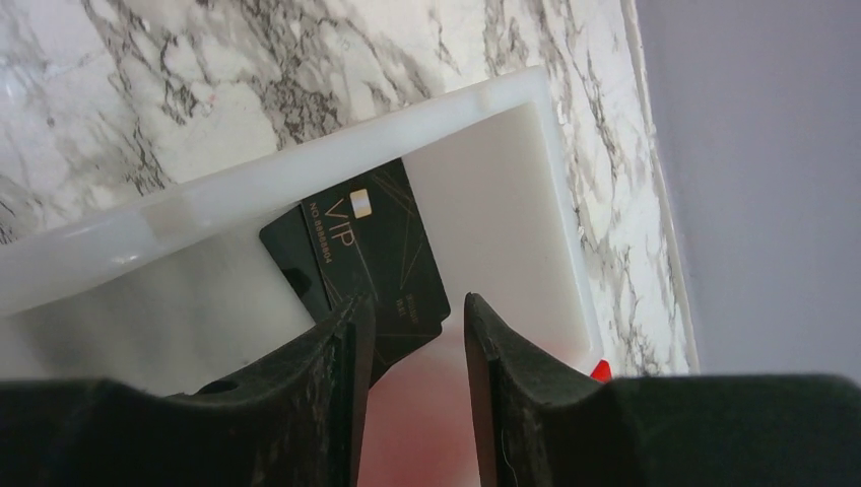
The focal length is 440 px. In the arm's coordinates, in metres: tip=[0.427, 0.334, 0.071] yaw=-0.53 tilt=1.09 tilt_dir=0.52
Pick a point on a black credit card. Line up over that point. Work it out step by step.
Black credit card: at (362, 237)
Spot straight below the gripper: (337, 291)
Error right in the picture ≈ 0.010 m
Error up in the picture ≈ 0.023 m
Picture right, in the arm's axes = (cos(yaw), sin(yaw)) = (cos(-0.53), sin(-0.53)) = (0.863, -0.506)
Picture up, in the arm's axes = (-sin(yaw), cos(yaw)) = (0.506, 0.863)
Move = error right × picture right + error up × picture up = 0.010 × (0.863, -0.506) + 0.023 × (0.506, 0.863) = (0.020, 0.015) m
Target = tip + move = (0.427, 0.334) + (0.020, 0.015) = (0.447, 0.349) m
Length of the move = √(0.020² + 0.015²) = 0.025 m
Lined up before moving (within 0.02 m)? 0.025 ≥ 0.02, so no
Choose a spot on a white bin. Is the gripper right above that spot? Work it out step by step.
White bin: at (150, 301)
Spot straight below the gripper: (337, 291)
Error right in the picture ≈ -0.069 m
Error up in the picture ≈ 0.001 m
Picture right, in the arm's axes = (cos(yaw), sin(yaw)) = (cos(-0.53), sin(-0.53)) = (0.863, -0.506)
Picture up, in the arm's axes = (-sin(yaw), cos(yaw)) = (0.506, 0.863)
Move = error right × picture right + error up × picture up = -0.069 × (0.863, -0.506) + 0.001 × (0.506, 0.863) = (-0.059, 0.036) m
Target = tip + move = (0.427, 0.334) + (-0.059, 0.036) = (0.368, 0.370) m
Length of the move = √((-0.059)² + 0.036²) = 0.069 m
Lined up (within 0.02 m)? 0.069 ≥ 0.02, so no
